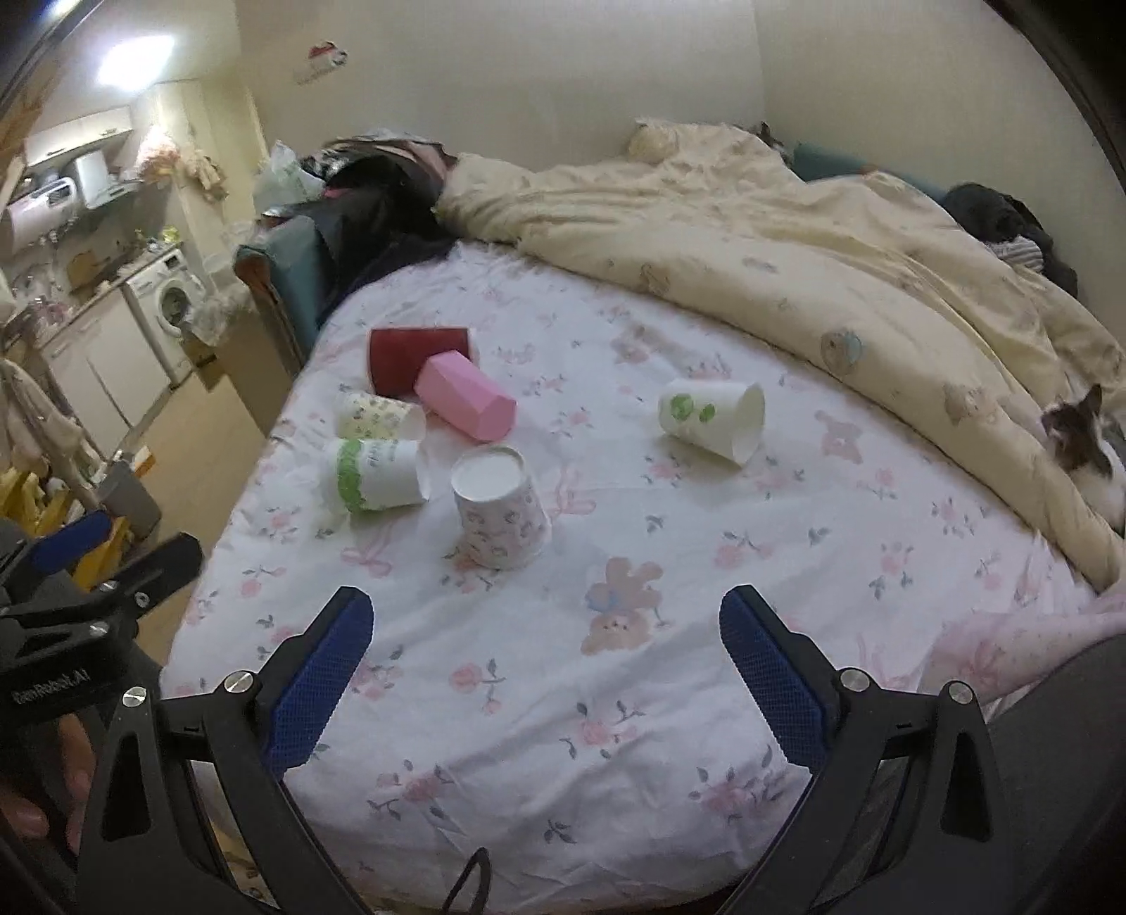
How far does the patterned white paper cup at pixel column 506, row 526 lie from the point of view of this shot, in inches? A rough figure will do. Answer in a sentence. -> The patterned white paper cup at pixel column 506, row 526 sits about 11in away.
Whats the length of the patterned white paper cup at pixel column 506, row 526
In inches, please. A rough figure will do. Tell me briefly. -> 4in, roughly.
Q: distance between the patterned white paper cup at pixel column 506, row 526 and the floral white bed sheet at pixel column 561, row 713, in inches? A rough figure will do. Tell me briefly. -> Close to 5in.
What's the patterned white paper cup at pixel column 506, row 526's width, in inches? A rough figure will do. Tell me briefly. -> 2in or so.
